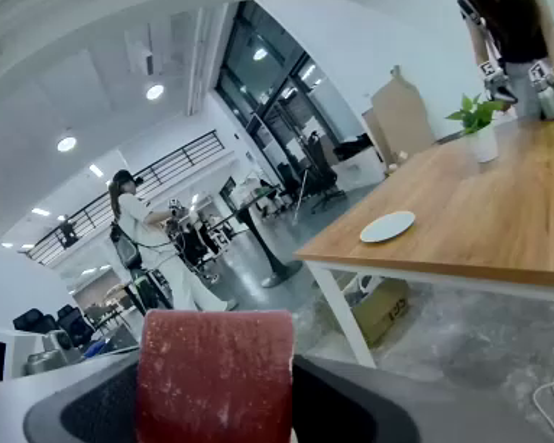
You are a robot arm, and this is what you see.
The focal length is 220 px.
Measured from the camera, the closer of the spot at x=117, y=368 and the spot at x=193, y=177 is the spot at x=117, y=368.
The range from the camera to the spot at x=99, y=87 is 3.74 m.
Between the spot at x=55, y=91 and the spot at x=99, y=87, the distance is 1.09 m.
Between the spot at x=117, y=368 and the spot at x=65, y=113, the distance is 6.43 m.
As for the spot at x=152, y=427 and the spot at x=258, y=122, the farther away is the spot at x=258, y=122.
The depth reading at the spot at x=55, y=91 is 2.81 m.
